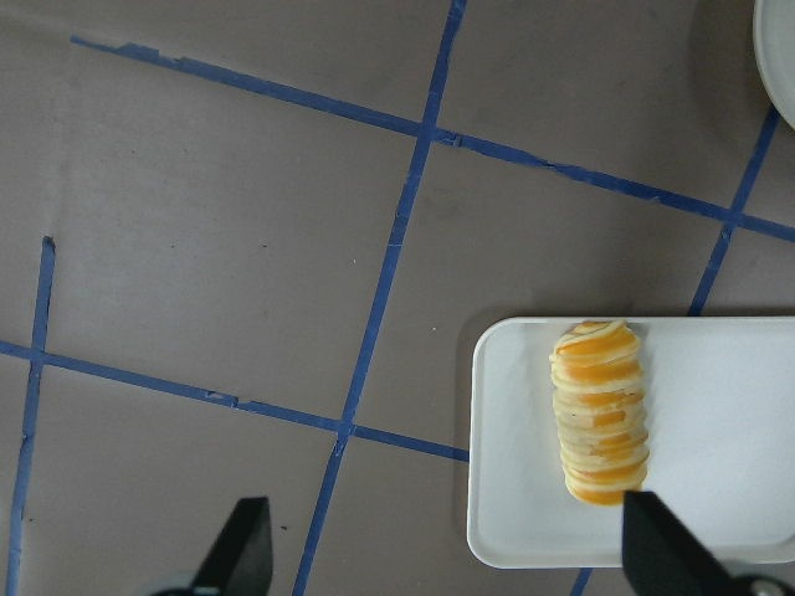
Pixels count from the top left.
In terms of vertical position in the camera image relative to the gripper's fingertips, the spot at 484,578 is further down.
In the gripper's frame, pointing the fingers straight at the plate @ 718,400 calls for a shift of 240 mm to the right and 56 mm down.
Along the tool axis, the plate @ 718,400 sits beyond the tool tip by 294 mm.
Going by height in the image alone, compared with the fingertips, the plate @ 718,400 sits higher.
